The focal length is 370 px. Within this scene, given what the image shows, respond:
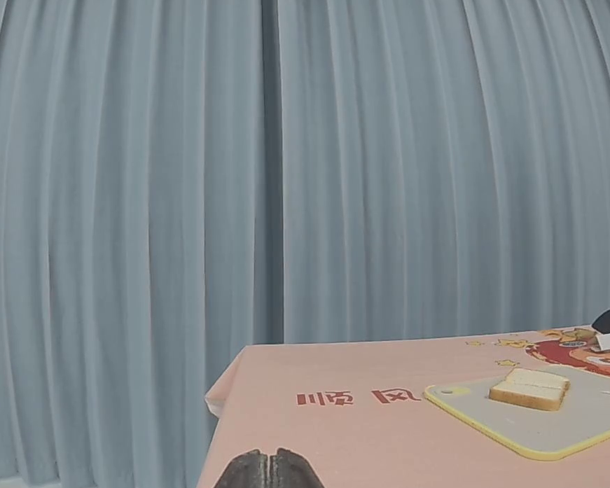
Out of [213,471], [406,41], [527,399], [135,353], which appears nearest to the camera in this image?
[213,471]

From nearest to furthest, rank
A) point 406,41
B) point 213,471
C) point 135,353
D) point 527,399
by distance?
point 213,471, point 527,399, point 135,353, point 406,41

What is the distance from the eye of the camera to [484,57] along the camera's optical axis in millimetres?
1336

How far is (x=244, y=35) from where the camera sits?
1253 millimetres

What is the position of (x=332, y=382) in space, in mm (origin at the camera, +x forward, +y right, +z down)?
(462, 39, 183)

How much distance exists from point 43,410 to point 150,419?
0.48 metres

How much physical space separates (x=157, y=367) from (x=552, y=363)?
1.15 m

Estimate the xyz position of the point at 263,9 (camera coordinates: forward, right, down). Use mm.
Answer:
(1285, -140, -924)

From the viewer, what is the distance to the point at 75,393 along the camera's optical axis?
113.4 cm

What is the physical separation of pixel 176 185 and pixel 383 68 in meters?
0.88

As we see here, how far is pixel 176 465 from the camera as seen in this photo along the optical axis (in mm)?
1136

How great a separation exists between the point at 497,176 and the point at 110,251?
57.01 inches

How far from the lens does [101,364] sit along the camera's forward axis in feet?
3.70

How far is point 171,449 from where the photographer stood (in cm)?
114.0

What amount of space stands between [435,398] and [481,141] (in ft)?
3.98

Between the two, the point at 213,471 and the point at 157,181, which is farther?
the point at 157,181

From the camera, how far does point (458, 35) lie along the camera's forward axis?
1.35 metres

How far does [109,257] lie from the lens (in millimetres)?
1179

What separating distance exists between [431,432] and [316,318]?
3.021 ft

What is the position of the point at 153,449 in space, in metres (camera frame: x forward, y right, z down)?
(1.112, -0.539, 0.748)

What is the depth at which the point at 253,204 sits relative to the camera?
3.855ft

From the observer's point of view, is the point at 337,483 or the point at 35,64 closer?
the point at 337,483

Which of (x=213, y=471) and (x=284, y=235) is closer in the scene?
(x=213, y=471)
